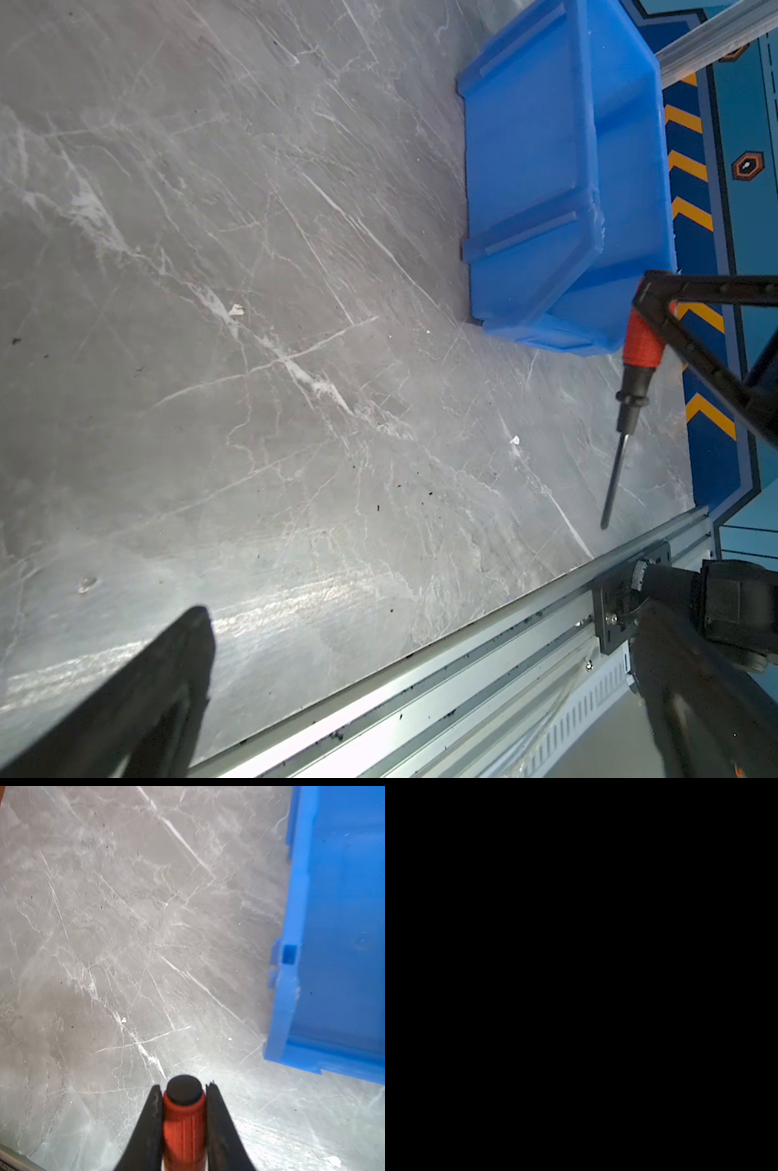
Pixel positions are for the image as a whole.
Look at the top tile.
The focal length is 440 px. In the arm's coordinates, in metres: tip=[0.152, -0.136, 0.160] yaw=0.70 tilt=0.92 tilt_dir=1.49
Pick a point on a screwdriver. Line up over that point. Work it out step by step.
Screwdriver: at (638, 344)
Spot straight below the gripper: (200, 533)
Offset right in the picture ≈ 0.144 m
Offset up in the picture ≈ 0.081 m
Picture right, in the arm's axes = (cos(yaw), sin(yaw)) = (cos(0.70), sin(0.70)) = (0.765, 0.644)
Picture up, in the arm's axes = (-sin(yaw), cos(yaw)) = (-0.644, 0.765)
Move = offset right * picture right + offset up * picture up = 0.144 * (0.765, 0.644) + 0.081 * (-0.644, 0.765) = (0.058, 0.155) m
New position = tip + move = (0.152, -0.136) + (0.058, 0.155) = (0.210, 0.019) m
Length of the move = sqrt(0.058^2 + 0.155^2) = 0.165 m
Lined up to begin with (within 0.02 m)? 0.165 >= 0.02, so no
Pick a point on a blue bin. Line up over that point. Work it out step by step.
Blue bin: at (549, 176)
Spot straight below the gripper: (200, 533)
Offset right in the picture ≈ 0.184 m
Offset up in the picture ≈ 0.207 m
Picture right, in the arm's axes = (cos(yaw), sin(yaw)) = (cos(0.70), sin(0.70)) = (0.765, 0.644)
Picture up, in the arm's axes = (-sin(yaw), cos(yaw)) = (-0.644, 0.765)
Move = offset right * picture right + offset up * picture up = 0.184 * (0.765, 0.644) + 0.207 * (-0.644, 0.765) = (0.007, 0.277) m
New position = tip + move = (0.152, -0.136) + (0.007, 0.277) = (0.159, 0.141) m
Length of the move = sqrt(0.007^2 + 0.277^2) = 0.277 m
Lined up to begin with (within 0.02 m)? 0.277 >= 0.02, so no
